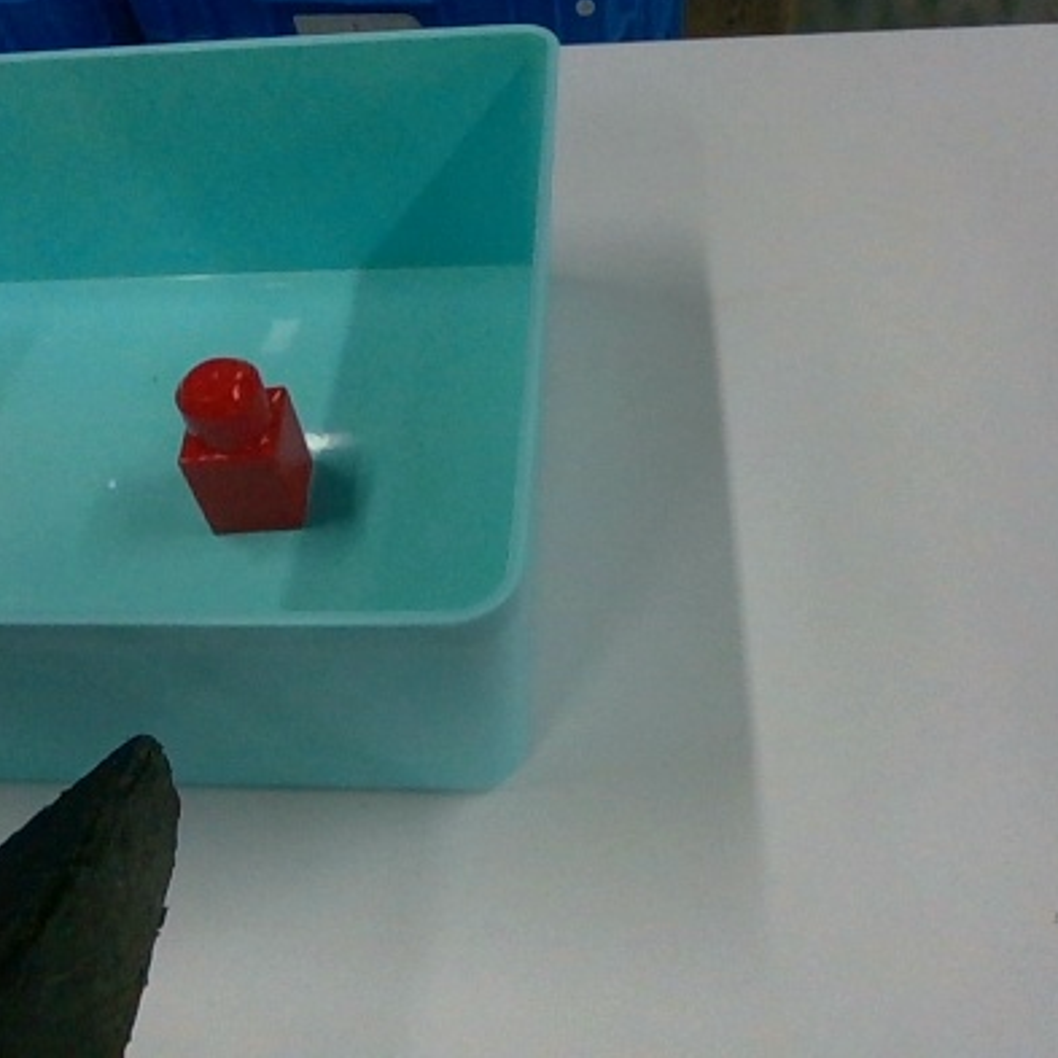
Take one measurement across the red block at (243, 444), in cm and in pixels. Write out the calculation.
Real size ≈ 3.8 cm
Endpoints: (182, 449), (306, 440)
Size in the image = √((306 − 182)² + (449 − 440)²) = 124 px
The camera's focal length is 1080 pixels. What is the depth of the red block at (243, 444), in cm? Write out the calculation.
Distance from the camera = focal length × real size / size in the image = 1080 × 3.8 / 124 = 33.1 cm
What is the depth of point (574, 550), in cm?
33.8
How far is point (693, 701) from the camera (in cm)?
30.3
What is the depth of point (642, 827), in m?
0.281
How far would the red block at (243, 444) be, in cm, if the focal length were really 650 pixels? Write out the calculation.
Distance from the camera = focal length × real size / size in the image = 650 × 3.8 / 124 = 19.9 cm
